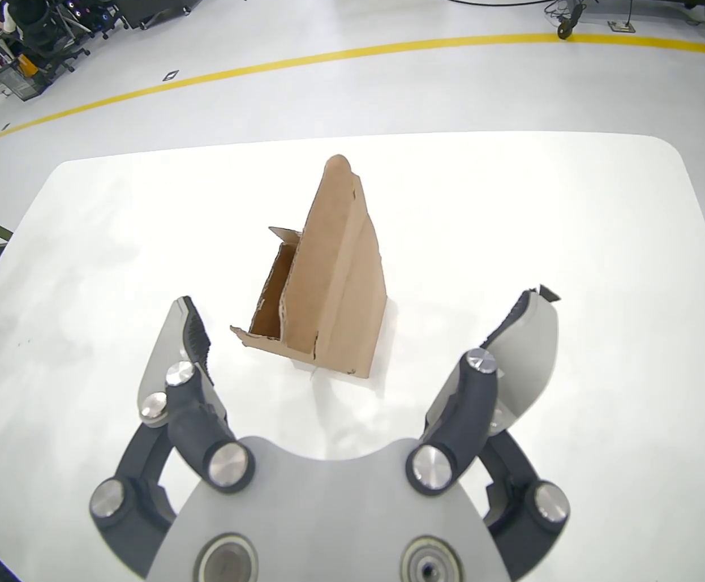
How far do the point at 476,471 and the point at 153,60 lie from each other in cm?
293.7

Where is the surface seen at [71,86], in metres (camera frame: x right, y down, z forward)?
(-2.455, -1.776, 1.953)

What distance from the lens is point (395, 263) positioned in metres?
0.269

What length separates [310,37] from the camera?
1554 millimetres

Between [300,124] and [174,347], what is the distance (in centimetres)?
144.9

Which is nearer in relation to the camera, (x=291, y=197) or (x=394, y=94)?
(x=291, y=197)

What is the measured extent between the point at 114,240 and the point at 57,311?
124mm

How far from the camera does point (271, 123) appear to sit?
1294 millimetres

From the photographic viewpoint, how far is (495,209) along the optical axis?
0.877 feet

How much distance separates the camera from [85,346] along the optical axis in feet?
1.021

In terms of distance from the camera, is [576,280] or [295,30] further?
[295,30]

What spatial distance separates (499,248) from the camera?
0.253 metres

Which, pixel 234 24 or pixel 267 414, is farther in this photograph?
pixel 234 24

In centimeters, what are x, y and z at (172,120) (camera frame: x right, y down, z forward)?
(-105.0, -98.6, 144.3)

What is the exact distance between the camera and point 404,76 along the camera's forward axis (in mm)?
1280

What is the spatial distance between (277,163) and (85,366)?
349 mm

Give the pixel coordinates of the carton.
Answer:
[328, 287]

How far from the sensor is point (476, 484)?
0.634ft

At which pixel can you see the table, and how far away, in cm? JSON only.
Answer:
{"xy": [102, 218], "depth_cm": 38.7}
